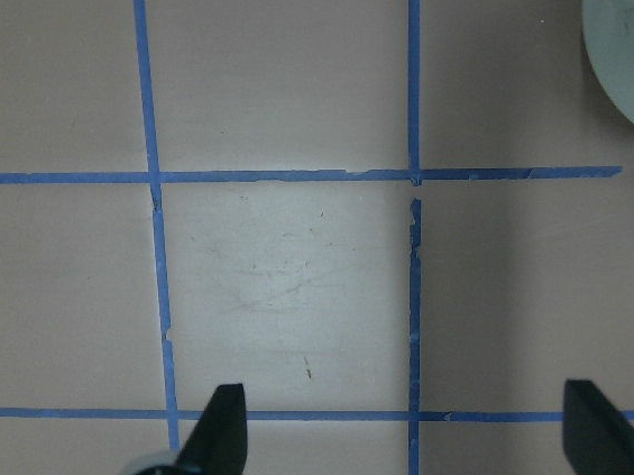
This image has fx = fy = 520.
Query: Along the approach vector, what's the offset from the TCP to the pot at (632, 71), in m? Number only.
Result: 0.221
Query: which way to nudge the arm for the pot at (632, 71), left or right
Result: right
